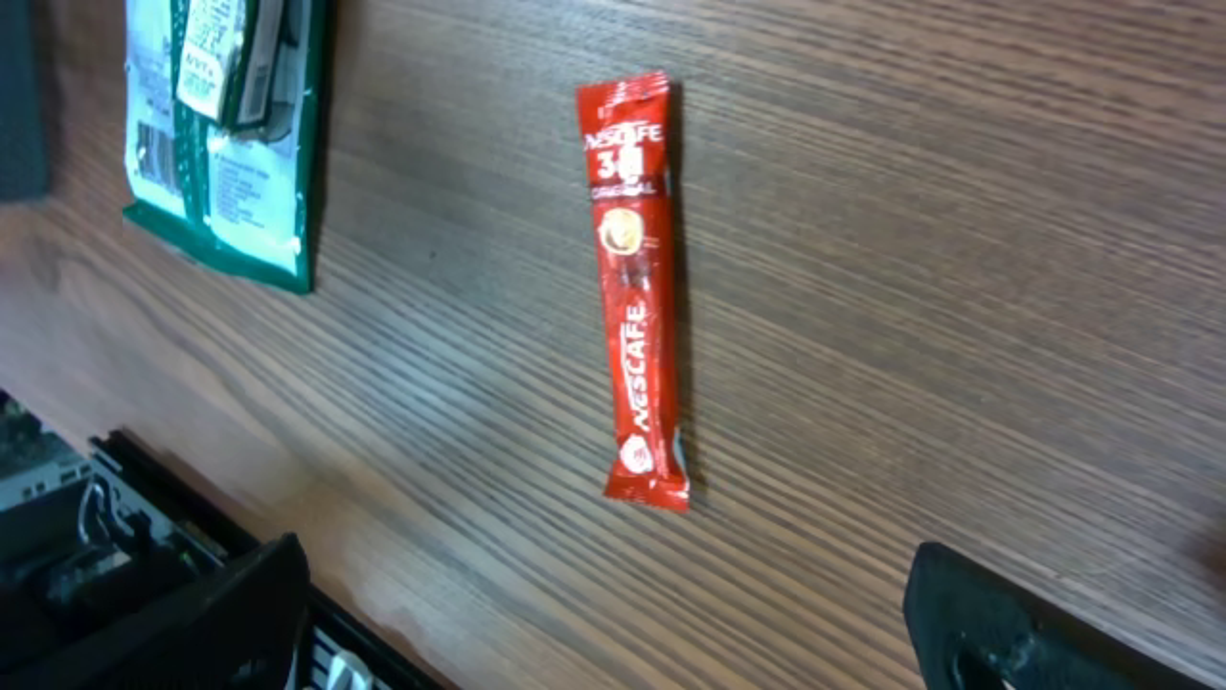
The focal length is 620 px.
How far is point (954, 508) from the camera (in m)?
0.196
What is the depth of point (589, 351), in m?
0.247
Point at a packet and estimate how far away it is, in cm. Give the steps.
Position in the image: (623, 106)
Edge pixels: (621, 81), (644, 504)
Apparent size = sqrt((644 - 621)^2 + (504 - 81)^2) = 424 px
Real size ≈ 15.2 cm
Distance from the camera = focal length * real size / apparent size = 620 * 15.2 / 424 = 22.2 cm
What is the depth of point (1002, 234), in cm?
17.2
